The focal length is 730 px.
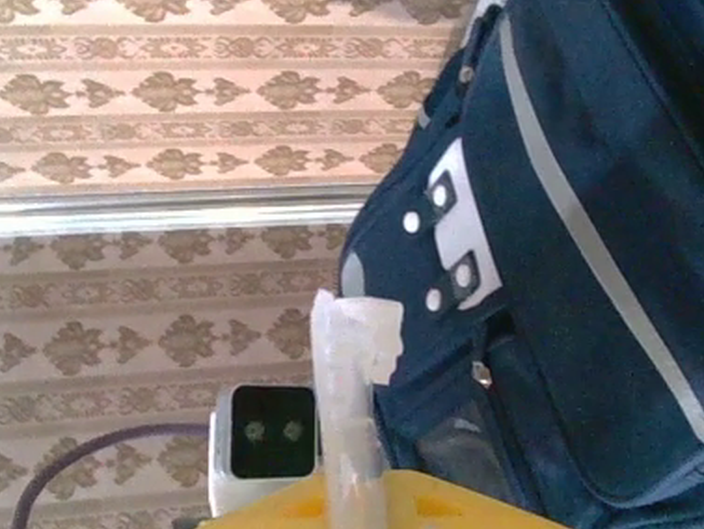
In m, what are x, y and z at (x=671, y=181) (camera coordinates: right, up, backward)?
(0.110, 0.029, -0.247)

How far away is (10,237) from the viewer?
940mm

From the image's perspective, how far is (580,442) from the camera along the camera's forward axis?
1.109 feet

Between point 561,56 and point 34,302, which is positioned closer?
point 561,56

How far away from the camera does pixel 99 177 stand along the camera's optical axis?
919mm

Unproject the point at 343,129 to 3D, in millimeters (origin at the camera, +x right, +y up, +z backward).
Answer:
(-10, 166, -890)

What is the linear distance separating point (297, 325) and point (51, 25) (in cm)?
45.7

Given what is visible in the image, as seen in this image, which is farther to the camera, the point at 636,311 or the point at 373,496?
the point at 636,311

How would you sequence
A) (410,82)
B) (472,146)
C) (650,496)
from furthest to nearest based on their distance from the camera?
(410,82) → (472,146) → (650,496)

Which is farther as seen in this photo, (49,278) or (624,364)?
(49,278)

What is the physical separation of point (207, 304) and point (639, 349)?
0.720 meters

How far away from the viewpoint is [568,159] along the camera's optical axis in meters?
0.302

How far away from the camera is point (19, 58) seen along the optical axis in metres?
0.713

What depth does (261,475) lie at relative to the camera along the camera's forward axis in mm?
323

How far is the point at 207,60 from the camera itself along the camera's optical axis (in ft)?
2.456

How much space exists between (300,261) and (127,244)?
228 millimetres

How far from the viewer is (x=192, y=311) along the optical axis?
93.2cm

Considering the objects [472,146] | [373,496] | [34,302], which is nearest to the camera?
[373,496]

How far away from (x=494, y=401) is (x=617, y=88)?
20.8 cm

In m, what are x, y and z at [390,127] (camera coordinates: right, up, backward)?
(0.047, 0.170, -0.896)

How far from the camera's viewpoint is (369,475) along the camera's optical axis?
8.7cm

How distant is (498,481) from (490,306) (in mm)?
99

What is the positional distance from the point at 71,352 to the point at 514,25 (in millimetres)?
722
